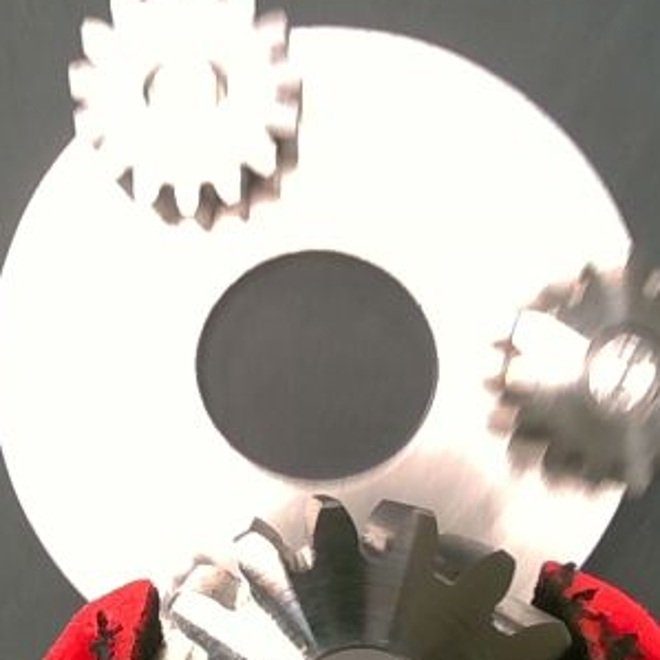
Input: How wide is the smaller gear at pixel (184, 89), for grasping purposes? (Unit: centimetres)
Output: 4.4 centimetres
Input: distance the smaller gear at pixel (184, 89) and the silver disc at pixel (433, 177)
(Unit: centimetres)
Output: 5.7 centimetres
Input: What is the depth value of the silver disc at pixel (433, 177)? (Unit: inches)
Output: 7.1 inches
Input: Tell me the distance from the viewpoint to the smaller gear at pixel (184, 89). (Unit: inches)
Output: 6.1 inches
